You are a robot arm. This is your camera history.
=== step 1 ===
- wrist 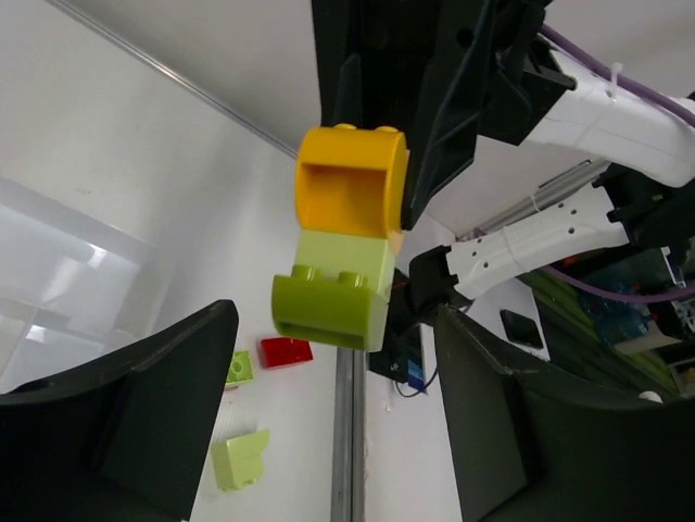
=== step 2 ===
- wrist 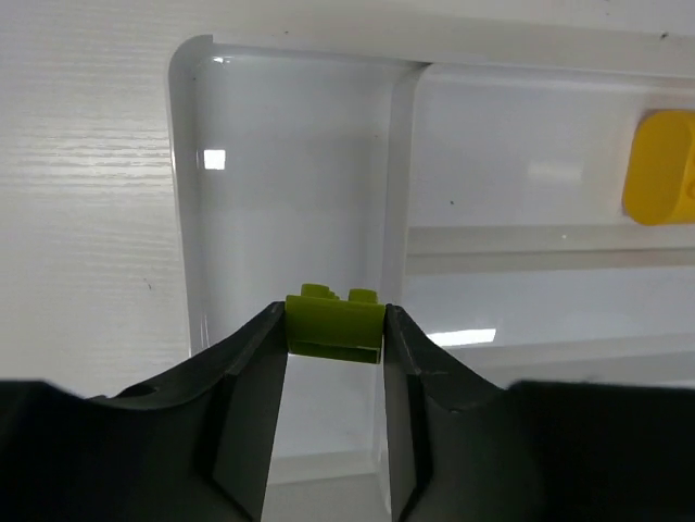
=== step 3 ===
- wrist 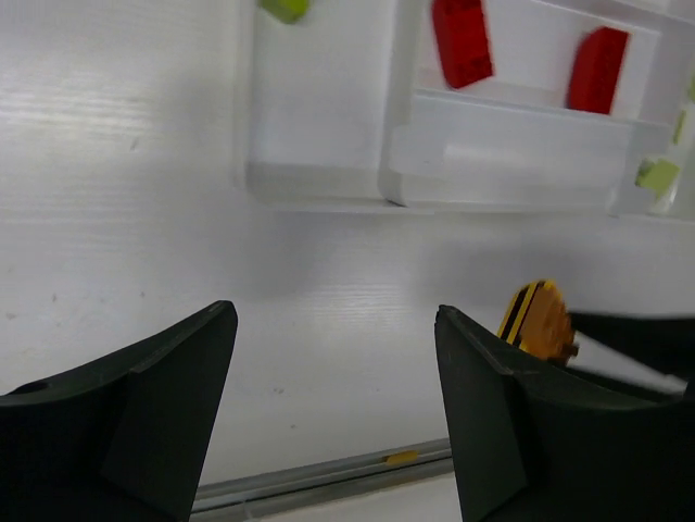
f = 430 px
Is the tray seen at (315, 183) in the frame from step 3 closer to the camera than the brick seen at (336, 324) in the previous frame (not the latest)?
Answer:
nope
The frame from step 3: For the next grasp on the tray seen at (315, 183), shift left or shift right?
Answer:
left
